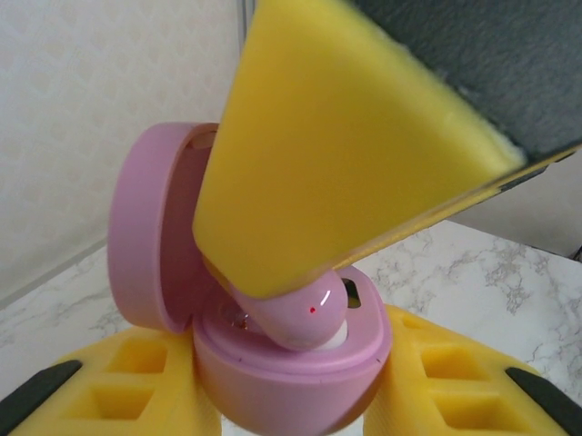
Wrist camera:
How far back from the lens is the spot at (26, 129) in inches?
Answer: about 18.4 inches
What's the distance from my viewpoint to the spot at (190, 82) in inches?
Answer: about 27.0 inches
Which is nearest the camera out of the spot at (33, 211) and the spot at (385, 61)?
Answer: the spot at (385, 61)
